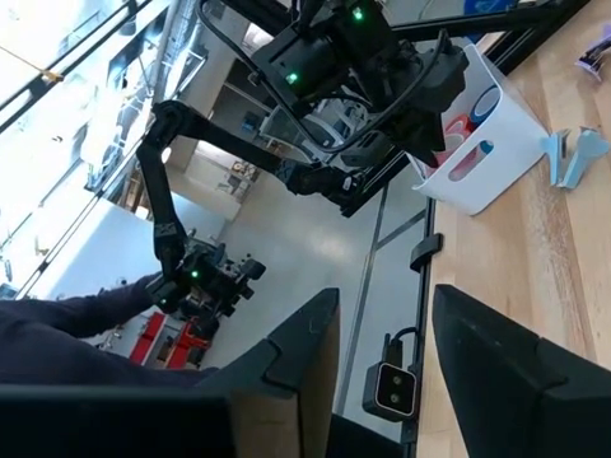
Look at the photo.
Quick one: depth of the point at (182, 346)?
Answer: 4.021 meters
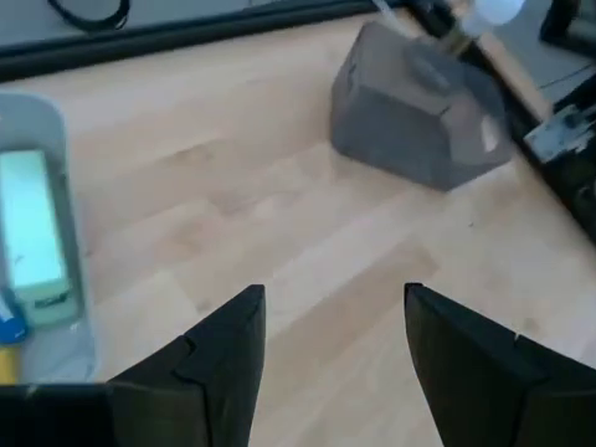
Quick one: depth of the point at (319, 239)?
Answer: 0.393 meters
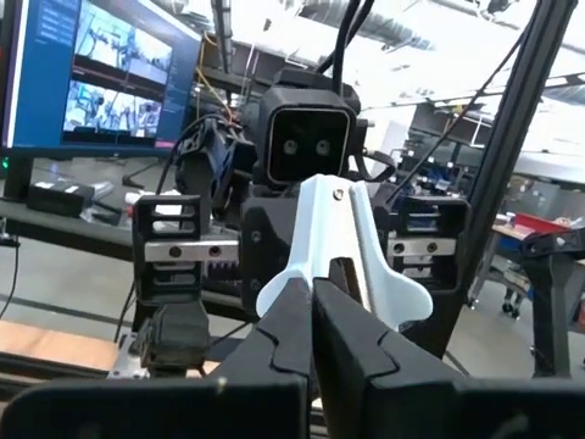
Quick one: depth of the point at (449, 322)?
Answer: 0.553 meters
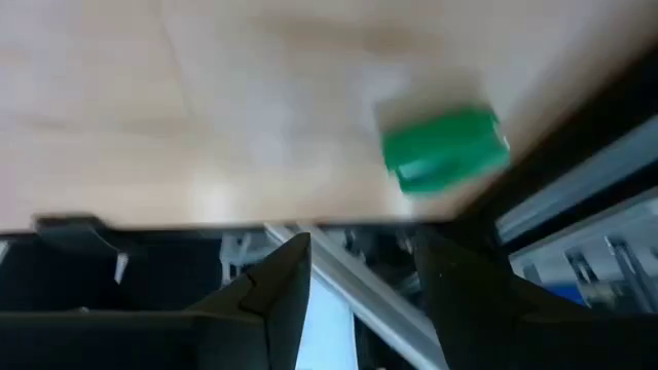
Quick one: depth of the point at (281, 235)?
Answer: 0.187 meters
